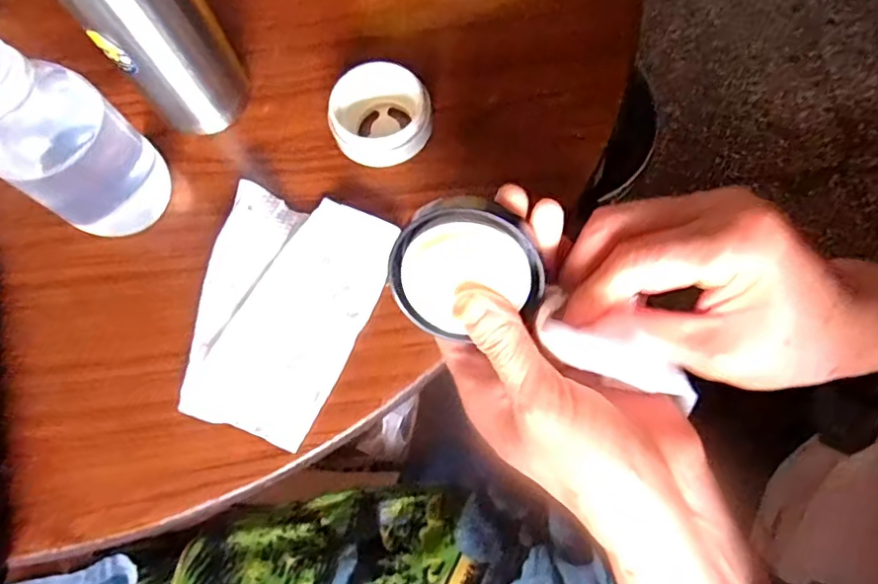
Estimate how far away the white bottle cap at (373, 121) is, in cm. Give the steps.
Edge pixels: (379, 60), (379, 169)
Actual span ≈ 7.2 cm
Span in the image = 169 − 60 = 109 px
Focal length ≈ 590 px
Depth = focal length × actual span ÷ span in the image = 590 × 7.2 ÷ 109 = 39.0 cm
